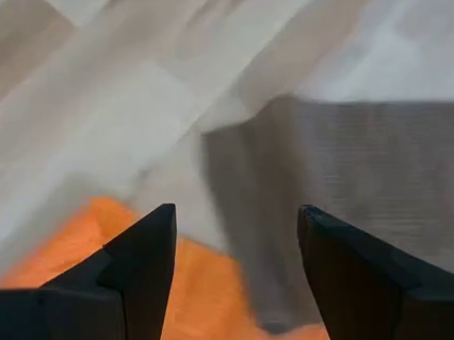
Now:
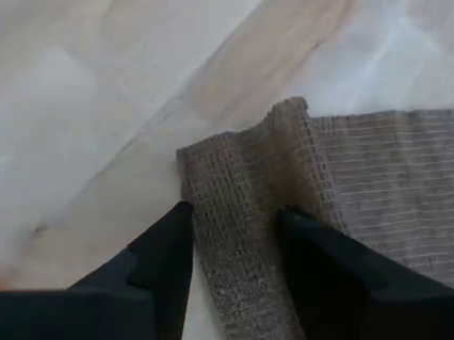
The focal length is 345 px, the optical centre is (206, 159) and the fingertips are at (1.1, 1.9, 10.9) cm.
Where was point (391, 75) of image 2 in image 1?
[376, 74]
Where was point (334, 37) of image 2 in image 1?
[338, 47]
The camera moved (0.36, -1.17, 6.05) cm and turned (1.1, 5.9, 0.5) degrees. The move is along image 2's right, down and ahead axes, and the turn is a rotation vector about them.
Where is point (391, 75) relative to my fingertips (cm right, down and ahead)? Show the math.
Match in image 1: (376, 74)
Lens distortion: small
Without the rotation = (376, 74) rotated by (-1.1, -5.9, -0.5) degrees = (333, 83)
Disparity in x = 333 - 391 = -58 px
Pixels from centre = 333 - 206 = 127 px
Depth = (focal length · move right - pixels from centre · move ahead) / disparity = (345 · 0.36 - 127 · 6.05) / (-58) = (124.2 - 768.35) / (-58) = -644.15 / (-58) = 11.1 cm
Right of the camera = (x - centre x) · depth / focal length = (391 - 206) · 11.1 / 345 = 6.0 cm
Down from the camera = (y - centre y) · depth / focal length = (75 - 159) · 11.1 / 345 = -2.7 cm
Offset = (right, down, depth) - fingertips = (6.0, -2.7, 11.1) - (1.1, 1.9, 10.9) = (4.9, -4.6, 0.2) cm
Between the fingers? no
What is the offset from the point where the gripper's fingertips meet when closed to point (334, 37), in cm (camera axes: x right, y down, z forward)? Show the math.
Match in image 1: (338, 47)
Lens distortion: small
Without the rotation = (338, 47) rotated by (-1.1, -5.9, -0.5) degrees = (297, 57)
Disparity in x = 297 - 334 = -37 px
Pixels from centre = 297 - 206 = 91 px
Depth = (focal length · move right - pixels from centre · move ahead) / disparity = (345 · 0.36 - 91 · 6.05) / (-37) = (124.2 - 550.55) / (-37) = -426.35 / (-37) = 11.5 cm
Right of the camera = (x - centre x) · depth / focal length = (334 - 206) · 11.5 / 345 = 4.3 cm
Down from the camera = (y - centre y) · depth / focal length = (37 - 159) · 11.5 / 345 = -4.1 cm
Offset = (right, down, depth) - fingertips = (4.3, -4.1, 11.5) - (1.1, 1.9, 10.9) = (3.2, -6.0, 0.6) cm
Between the fingers? no
